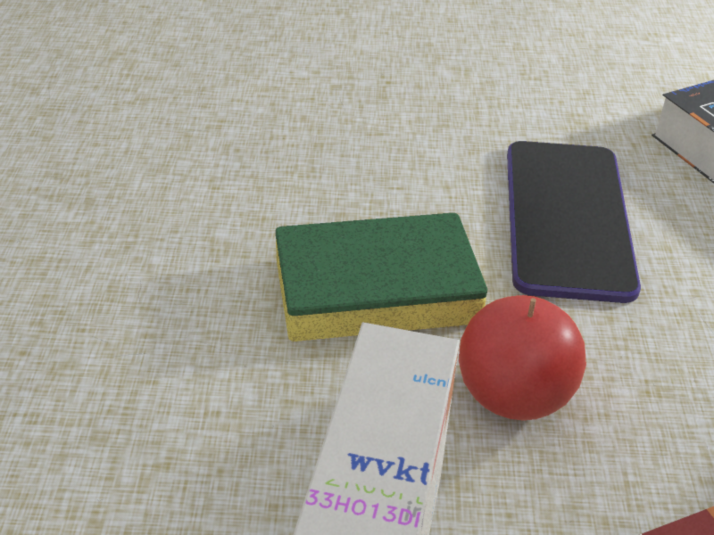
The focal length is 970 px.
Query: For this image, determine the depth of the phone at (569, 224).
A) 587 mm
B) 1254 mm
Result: A) 587 mm
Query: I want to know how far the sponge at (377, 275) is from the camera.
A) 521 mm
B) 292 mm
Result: A) 521 mm
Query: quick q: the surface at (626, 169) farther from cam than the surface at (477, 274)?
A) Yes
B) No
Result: A) Yes
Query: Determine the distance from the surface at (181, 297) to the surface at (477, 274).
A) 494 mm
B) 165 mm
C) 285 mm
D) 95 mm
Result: B) 165 mm
